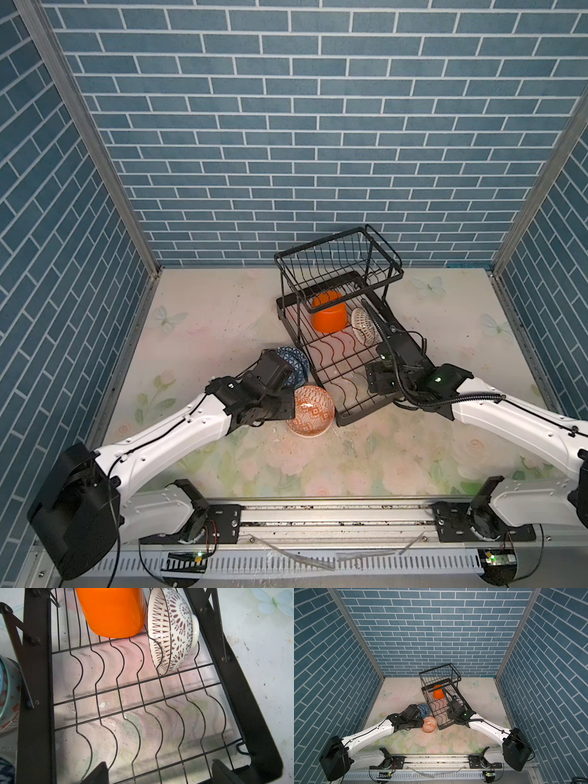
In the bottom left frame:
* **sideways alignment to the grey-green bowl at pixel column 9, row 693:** 17.2 cm left
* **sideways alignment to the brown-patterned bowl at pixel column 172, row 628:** 1.7 cm right
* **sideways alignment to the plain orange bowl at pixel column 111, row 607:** 6.8 cm left
